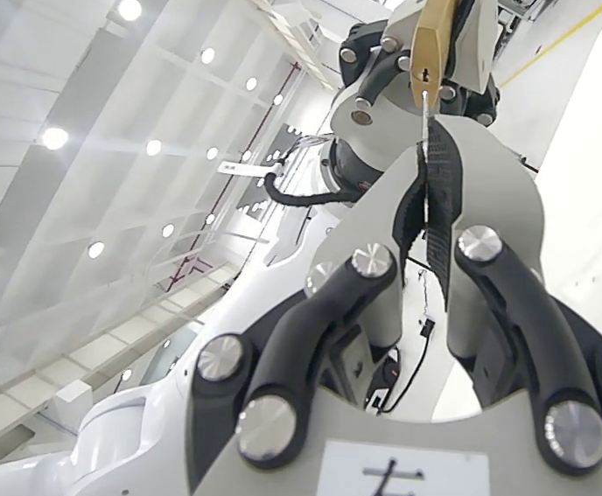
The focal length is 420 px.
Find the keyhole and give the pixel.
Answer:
(426,76)

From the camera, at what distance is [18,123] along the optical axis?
347.6cm

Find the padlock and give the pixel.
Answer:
[435,30]

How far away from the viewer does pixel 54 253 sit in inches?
191.34

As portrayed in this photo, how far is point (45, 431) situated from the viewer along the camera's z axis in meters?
5.622

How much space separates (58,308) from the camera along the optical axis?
5.424m

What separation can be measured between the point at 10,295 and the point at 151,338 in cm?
218.5

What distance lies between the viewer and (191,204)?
6255mm

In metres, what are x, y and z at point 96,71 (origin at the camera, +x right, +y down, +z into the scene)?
(-1.788, -1.531, 3.795)

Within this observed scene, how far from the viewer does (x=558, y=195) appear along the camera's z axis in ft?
1.384

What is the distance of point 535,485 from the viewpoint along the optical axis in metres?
0.060

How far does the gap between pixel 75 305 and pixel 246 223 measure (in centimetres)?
227.4

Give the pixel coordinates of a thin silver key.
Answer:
(425,131)

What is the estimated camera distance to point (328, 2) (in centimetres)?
433.2

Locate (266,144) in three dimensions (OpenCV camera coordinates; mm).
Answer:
(-527, -1573, 6483)

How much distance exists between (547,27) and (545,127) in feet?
6.666
